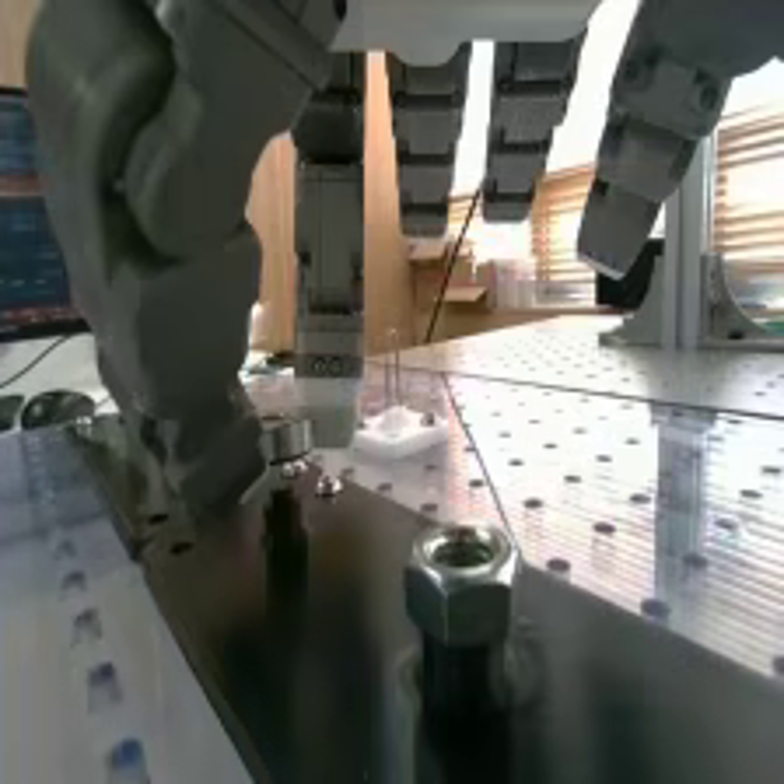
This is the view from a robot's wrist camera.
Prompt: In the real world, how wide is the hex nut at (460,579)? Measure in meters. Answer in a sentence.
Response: The width across the hex nut at (460,579) works out to 0.017 meters.

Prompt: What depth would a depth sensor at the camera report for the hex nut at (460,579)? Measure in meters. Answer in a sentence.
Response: The image puts the hex nut at (460,579) at a depth of 0.076 meters.

